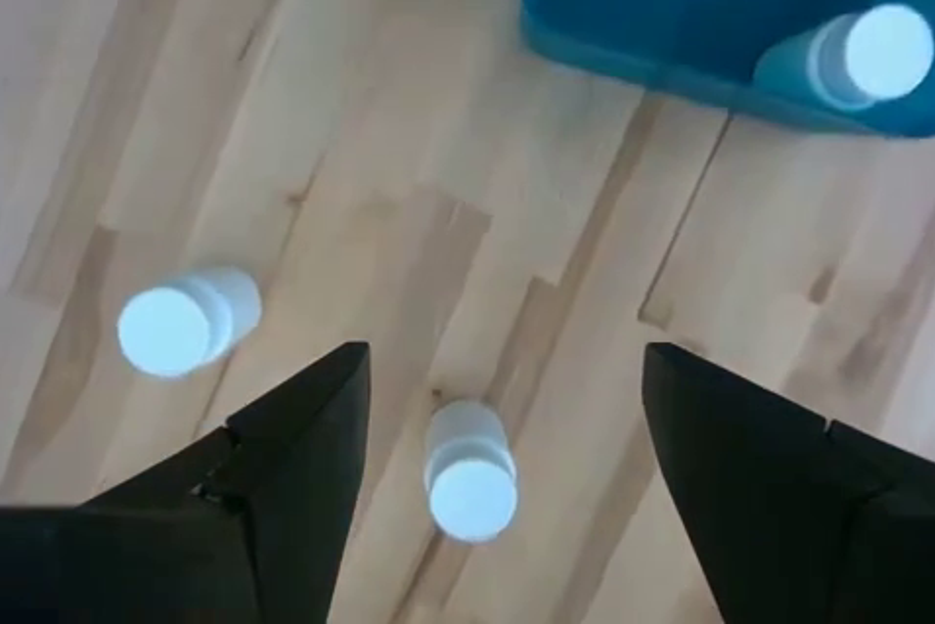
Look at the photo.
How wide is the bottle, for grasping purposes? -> 0.038 m.
